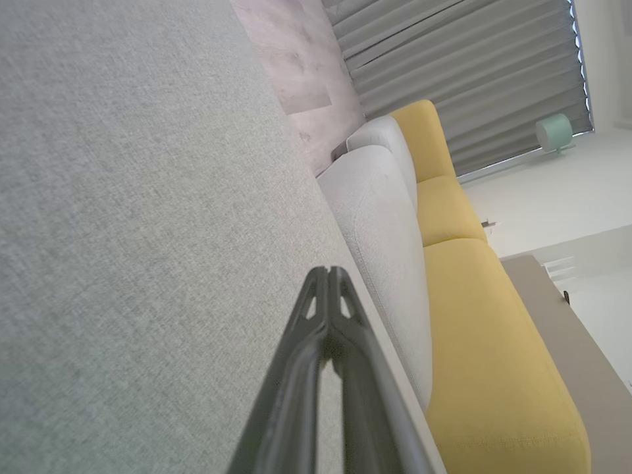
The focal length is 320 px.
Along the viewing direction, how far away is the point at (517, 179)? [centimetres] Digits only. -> 274.2
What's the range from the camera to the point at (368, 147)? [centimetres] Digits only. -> 145.1
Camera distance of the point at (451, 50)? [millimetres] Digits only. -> 3050
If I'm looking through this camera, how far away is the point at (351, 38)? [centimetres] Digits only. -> 320.5
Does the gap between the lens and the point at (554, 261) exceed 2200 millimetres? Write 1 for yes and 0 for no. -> 0
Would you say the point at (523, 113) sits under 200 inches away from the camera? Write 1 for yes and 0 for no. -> 1
